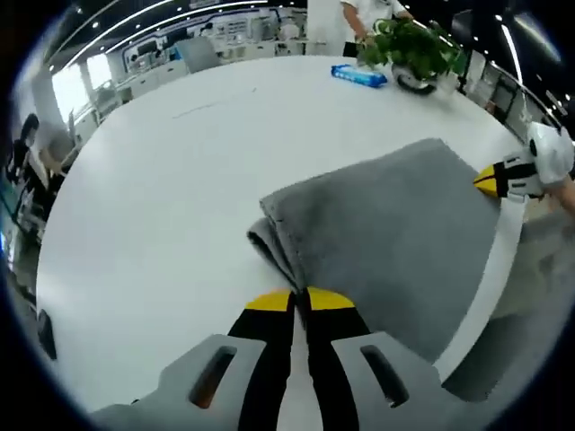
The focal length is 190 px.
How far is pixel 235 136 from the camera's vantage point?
0.257 meters

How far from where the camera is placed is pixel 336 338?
60mm

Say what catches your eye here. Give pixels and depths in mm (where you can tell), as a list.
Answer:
- blue packet (358,75): 451 mm
- white table (162,180): 206 mm
- grey towel (386,224): 135 mm
- potted plant (409,49)

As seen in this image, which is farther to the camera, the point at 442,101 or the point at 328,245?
the point at 442,101

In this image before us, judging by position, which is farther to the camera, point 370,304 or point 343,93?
point 343,93

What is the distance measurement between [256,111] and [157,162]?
19.2 cm

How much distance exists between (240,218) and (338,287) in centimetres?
10.5

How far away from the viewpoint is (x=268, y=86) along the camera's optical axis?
1.338ft

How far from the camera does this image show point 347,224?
14.4cm

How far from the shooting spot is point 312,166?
212 millimetres

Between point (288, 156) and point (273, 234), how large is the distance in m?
0.111

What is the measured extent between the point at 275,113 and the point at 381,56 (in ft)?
1.648

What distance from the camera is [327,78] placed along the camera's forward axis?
46.9cm

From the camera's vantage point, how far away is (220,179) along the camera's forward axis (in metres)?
0.202

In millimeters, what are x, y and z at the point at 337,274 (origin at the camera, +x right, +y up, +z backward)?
(29, -45, -123)

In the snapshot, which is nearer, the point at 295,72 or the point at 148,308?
the point at 148,308

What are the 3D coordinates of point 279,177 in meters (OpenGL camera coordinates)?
(-0.016, 0.034, -0.202)

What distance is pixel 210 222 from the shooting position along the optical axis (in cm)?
16.8
